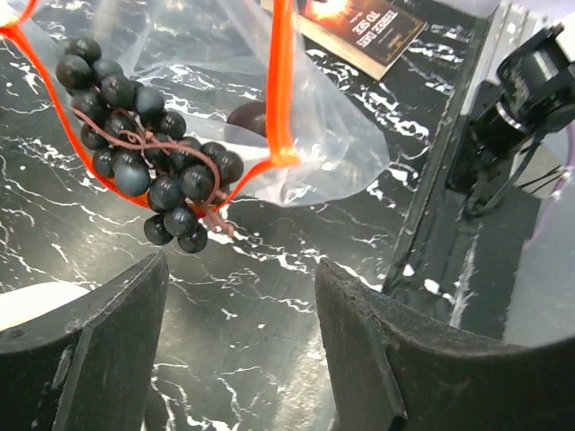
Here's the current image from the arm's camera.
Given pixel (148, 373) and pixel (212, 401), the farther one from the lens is pixel (212, 401).
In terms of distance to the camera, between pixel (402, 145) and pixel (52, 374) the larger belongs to pixel (402, 145).
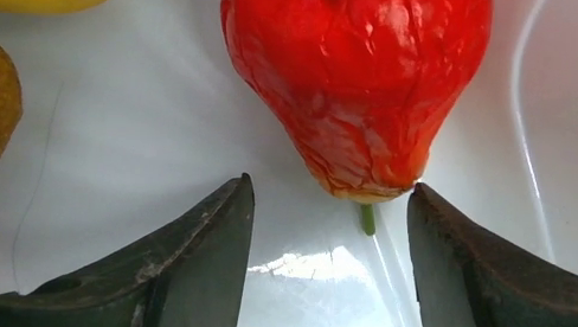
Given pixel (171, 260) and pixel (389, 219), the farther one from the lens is pixel (389, 219).
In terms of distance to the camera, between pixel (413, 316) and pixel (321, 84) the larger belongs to pixel (413, 316).
